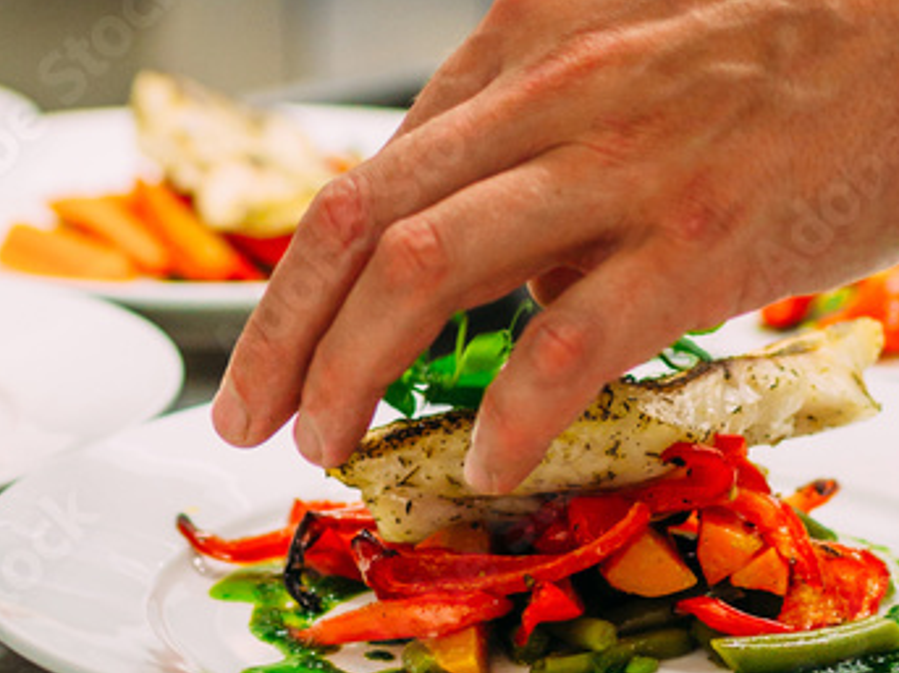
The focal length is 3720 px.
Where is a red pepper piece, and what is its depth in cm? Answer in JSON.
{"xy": [407, 616], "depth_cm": 86.6}
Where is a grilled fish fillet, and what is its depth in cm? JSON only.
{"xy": [622, 428], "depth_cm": 88.7}
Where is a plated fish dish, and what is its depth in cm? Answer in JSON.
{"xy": [596, 559], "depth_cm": 87.4}
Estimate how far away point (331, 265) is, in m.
0.847
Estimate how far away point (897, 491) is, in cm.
97.7
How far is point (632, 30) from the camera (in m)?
0.825
